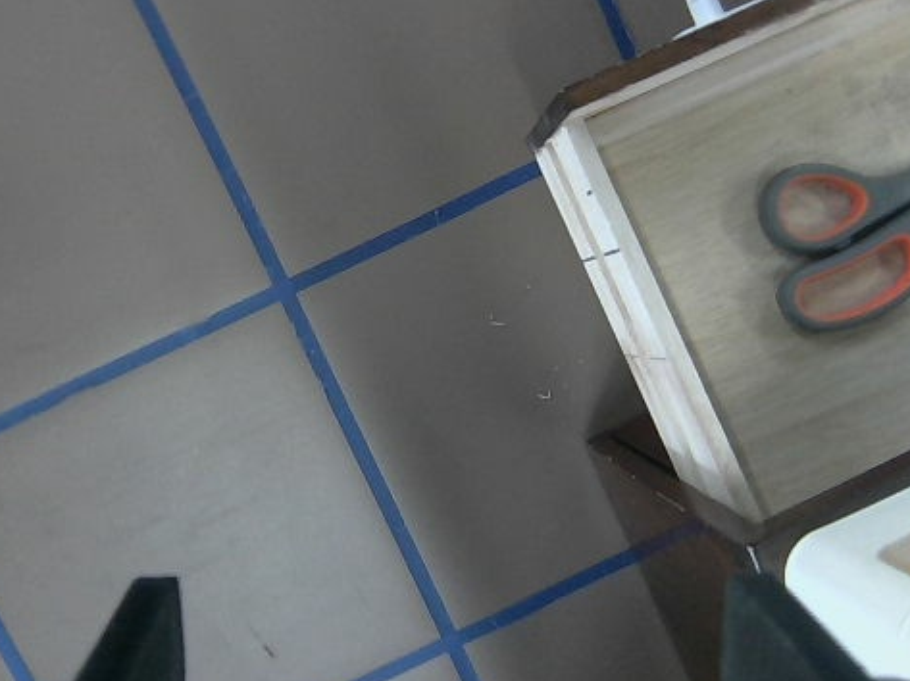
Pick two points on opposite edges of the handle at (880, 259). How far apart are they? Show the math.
Actual span ≈ 3.3 cm
Opposite edges: (868, 236), (903, 300)
Span in the image = √((903 - 868)² + (300 - 236)²) = 73 px
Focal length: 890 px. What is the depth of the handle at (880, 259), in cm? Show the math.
Distance from the camera = focal length × actual span / span in the image = 890 × 3.3 / 73 = 40.2 cm
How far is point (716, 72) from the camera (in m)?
0.403
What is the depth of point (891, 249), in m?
0.404
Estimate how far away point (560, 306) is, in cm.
53.5
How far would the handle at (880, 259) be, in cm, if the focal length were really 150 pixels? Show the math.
Distance from the camera = focal length × actual span / span in the image = 150 × 3.3 / 73 = 6.8 cm
